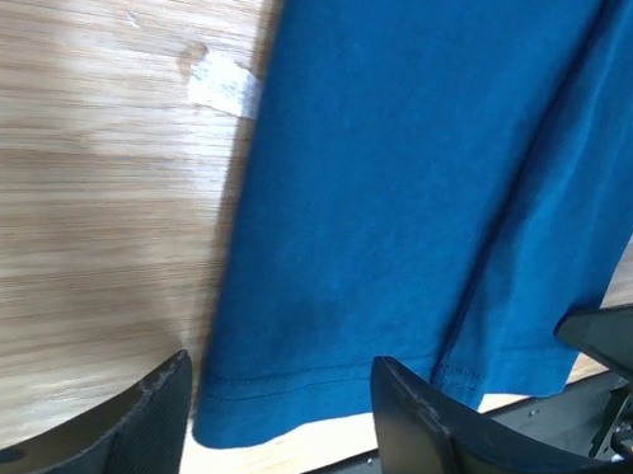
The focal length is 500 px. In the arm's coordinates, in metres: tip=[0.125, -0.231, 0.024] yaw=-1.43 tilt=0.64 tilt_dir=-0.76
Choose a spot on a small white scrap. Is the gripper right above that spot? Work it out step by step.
Small white scrap: pixel (221, 85)
Where the gripper would land: (269, 352)
Offset right in the picture ≈ -0.008 m
Offset up in the picture ≈ 0.076 m
Picture right, in the arm's axes = (cos(yaw), sin(yaw)) = (cos(-1.43), sin(-1.43)) = (0.140, -0.990)
Picture up, in the arm's axes = (-sin(yaw), cos(yaw)) = (0.990, 0.140)
Move = offset right × picture right + offset up × picture up = -0.008 × (0.140, -0.990) + 0.076 × (0.990, 0.140) = (0.074, 0.019) m
Target = tip + move = (0.125, -0.231) + (0.074, 0.019) = (0.199, -0.212) m
Length of the move = √(0.074² + 0.019²) = 0.076 m
Lined up (within 0.02 m)? 0.076 ≥ 0.02, so no
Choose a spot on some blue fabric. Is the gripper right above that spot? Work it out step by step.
Blue fabric: pixel (459, 162)
Where the gripper would land: (269, 352)
Offset right in the picture ≈ 0.072 m
Offset up in the picture ≈ 0.050 m
Picture right, in the arm's axes = (cos(yaw), sin(yaw)) = (cos(-1.43), sin(-1.43)) = (0.140, -0.990)
Picture up, in the arm's axes = (-sin(yaw), cos(yaw)) = (0.990, 0.140)
Move = offset right × picture right + offset up × picture up = 0.072 × (0.140, -0.990) + 0.050 × (0.990, 0.140) = (0.060, -0.064) m
Target = tip + move = (0.125, -0.231) + (0.060, -0.064) = (0.185, -0.295) m
Length of the move = √(0.060² + (-0.064)²) = 0.088 m
Lined up (within 0.02 m)? 0.088 ≥ 0.02, so no
